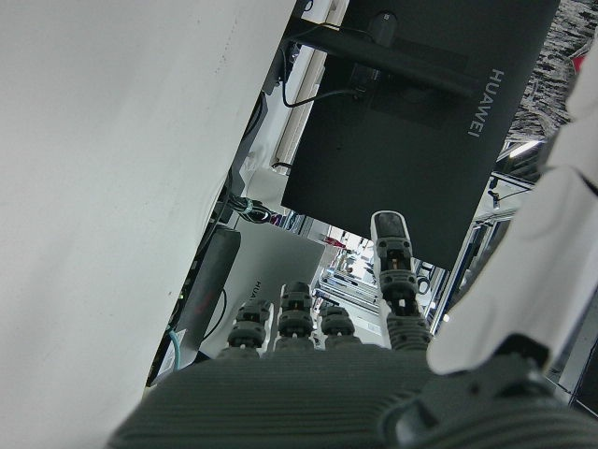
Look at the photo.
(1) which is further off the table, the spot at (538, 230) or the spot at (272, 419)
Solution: The one that's higher is the spot at (538, 230).
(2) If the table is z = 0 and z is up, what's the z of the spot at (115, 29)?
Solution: Measured up from the table, the spot at (115, 29) is at 0.0 inches.
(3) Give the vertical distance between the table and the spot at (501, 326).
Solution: The spot at (501, 326) is 8.3 inches above the table.
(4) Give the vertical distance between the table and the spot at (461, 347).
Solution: The spot at (461, 347) is 8.2 inches above the table.
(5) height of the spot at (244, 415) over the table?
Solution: Relative to the table, the height of the spot at (244, 415) is 7.0 inches.
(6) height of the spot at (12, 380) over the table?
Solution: The spot at (12, 380) is 0.0 inches above the table.
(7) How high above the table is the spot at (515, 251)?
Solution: Measured up from the table, the spot at (515, 251) is at 8.2 inches.
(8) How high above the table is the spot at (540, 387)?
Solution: Measured up from the table, the spot at (540, 387) is at 8.6 inches.
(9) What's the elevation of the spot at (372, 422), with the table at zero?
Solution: Relative to the table, the height of the spot at (372, 422) is 7.8 inches.
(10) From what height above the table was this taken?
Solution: The lens's height over the table is 7.3 inches.
